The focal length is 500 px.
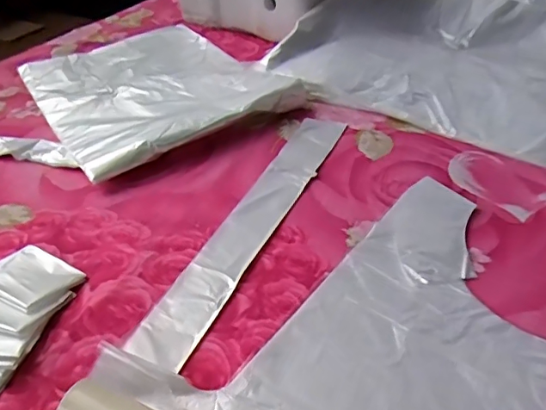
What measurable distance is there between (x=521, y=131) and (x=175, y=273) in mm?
425

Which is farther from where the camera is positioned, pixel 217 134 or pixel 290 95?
pixel 290 95

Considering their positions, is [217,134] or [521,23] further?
[521,23]

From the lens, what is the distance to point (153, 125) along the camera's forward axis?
1.999 ft

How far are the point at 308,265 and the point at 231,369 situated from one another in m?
0.12

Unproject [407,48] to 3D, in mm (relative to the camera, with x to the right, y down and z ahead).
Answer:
(193, -225, 717)

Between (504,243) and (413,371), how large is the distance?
177 millimetres

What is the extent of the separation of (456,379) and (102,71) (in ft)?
2.17

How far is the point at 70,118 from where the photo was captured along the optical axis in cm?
67.8

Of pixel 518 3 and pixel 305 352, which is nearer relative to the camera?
pixel 305 352

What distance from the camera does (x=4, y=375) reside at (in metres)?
0.37

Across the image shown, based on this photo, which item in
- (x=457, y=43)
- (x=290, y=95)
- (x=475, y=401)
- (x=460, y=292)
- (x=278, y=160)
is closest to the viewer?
(x=475, y=401)

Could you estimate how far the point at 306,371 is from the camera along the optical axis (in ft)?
1.25

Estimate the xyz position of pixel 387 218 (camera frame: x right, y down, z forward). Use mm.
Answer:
(114, 13, 496)

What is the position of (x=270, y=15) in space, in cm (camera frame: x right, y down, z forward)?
(-0.4, -31.0, 81.3)

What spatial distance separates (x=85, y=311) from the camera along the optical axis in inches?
16.91

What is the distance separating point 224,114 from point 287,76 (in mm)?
135

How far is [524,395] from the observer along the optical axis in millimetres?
355

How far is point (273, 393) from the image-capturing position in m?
0.37

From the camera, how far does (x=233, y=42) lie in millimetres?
852

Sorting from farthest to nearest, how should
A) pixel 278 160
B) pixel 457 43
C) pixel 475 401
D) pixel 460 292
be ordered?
1. pixel 457 43
2. pixel 278 160
3. pixel 460 292
4. pixel 475 401

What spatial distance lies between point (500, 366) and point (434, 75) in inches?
16.18

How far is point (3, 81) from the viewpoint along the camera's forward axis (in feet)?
2.53
